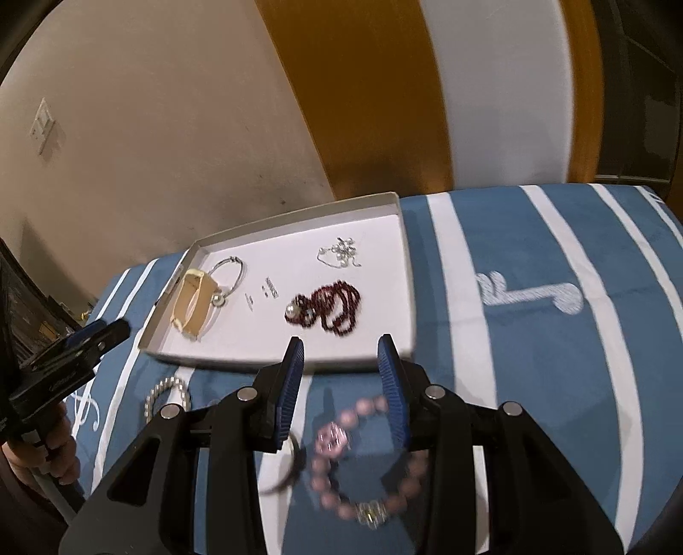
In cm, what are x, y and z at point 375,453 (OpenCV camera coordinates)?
(2.3, 11.1, 14.0)

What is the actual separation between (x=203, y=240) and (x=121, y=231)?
1.098 ft

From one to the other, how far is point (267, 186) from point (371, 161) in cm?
15.8

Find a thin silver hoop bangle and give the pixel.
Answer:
(233, 273)

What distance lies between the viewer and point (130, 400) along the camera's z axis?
21.9 centimetres

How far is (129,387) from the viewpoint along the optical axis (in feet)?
0.77

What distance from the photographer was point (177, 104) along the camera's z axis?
0.26 m

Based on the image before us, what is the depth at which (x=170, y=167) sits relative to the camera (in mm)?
339

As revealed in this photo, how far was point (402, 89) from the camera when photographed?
22.7 cm

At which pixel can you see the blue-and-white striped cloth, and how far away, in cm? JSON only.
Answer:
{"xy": [534, 363], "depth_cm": 14.1}

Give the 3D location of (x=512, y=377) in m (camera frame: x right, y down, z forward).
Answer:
(0.117, 0.067, 0.142)

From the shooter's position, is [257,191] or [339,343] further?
[257,191]

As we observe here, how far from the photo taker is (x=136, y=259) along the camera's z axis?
0.53 meters

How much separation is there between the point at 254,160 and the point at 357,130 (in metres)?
0.15

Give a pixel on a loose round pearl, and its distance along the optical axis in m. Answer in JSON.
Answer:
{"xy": [219, 300], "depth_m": 0.275}

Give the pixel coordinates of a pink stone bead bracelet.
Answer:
[354, 461]

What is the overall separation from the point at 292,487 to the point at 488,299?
0.667 feet

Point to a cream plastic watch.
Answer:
(193, 299)

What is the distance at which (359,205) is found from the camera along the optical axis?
0.958ft

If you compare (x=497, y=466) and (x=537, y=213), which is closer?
(x=497, y=466)

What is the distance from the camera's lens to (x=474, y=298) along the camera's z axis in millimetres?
193

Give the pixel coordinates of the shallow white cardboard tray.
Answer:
[408,273]

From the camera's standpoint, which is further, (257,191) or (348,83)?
(257,191)
